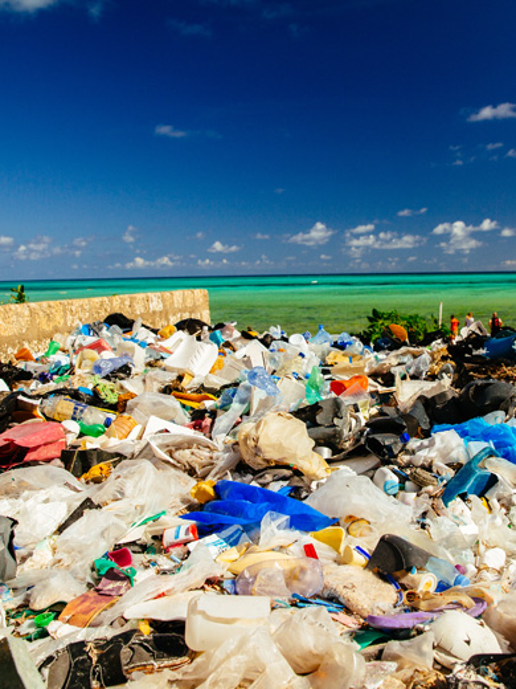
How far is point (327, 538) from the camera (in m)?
2.17
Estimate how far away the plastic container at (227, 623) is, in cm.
156.6
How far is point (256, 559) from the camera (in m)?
1.98
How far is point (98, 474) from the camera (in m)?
2.78
